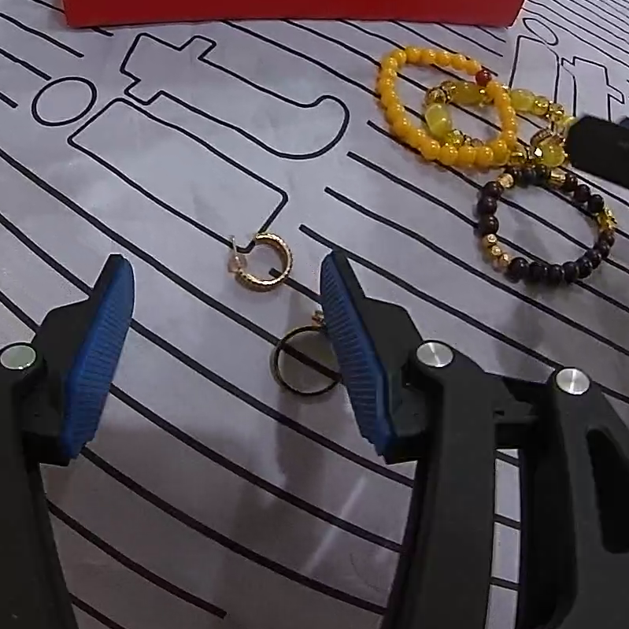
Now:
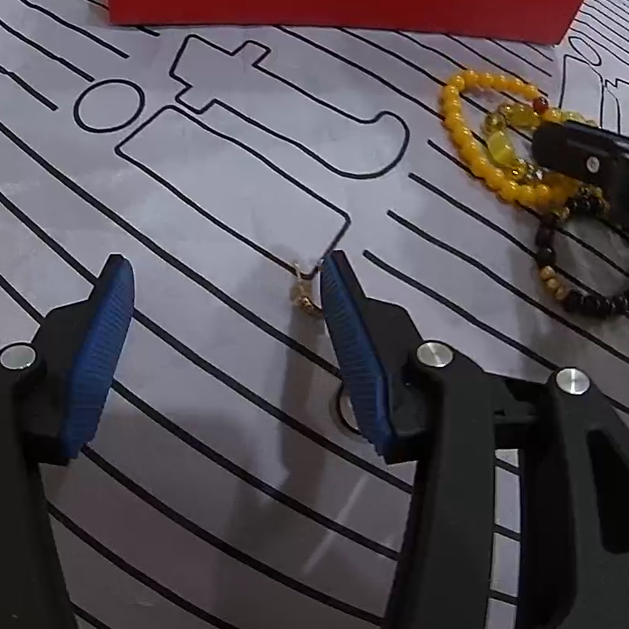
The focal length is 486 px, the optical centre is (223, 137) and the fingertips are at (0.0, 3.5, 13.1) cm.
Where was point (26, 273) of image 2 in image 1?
out of view
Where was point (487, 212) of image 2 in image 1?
[425, 185]
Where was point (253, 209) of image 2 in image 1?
[195, 190]
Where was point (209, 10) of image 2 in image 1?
[161, 10]
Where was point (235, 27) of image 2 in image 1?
[185, 24]
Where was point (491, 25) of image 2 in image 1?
[441, 10]
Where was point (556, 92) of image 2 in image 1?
[506, 71]
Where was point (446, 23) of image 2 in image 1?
[394, 10]
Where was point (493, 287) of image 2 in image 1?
[432, 257]
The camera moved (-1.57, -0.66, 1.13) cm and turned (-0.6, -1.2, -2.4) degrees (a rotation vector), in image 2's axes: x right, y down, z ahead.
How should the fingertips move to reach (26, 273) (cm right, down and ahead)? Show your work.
In image 1: out of view, so can't triangulate
Estimated depth ≈ 12.6 cm
Right of the camera ≈ -5.6 cm
Down from the camera ≈ 3.9 cm
Offset = (right, down, depth) − fingertips = (-5.6, 3.9, 12.6) − (0.0, 3.5, 13.1) = (-5.6, 0.4, -0.5) cm
If I closed now, would that point be between the fingertips? no
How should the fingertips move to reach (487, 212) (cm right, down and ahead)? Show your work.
In image 1: (425, 185)
Lens distortion: too large to triangulate
Estimated depth ≈ 15.2 cm
Right of the camera ≈ 9.3 cm
Down from the camera ≈ 2.7 cm
Offset = (right, down, depth) − fingertips = (9.3, 2.7, 15.2) − (0.0, 3.5, 13.1) = (9.3, -0.8, 2.1) cm
If I closed now, would that point be between the fingertips? no
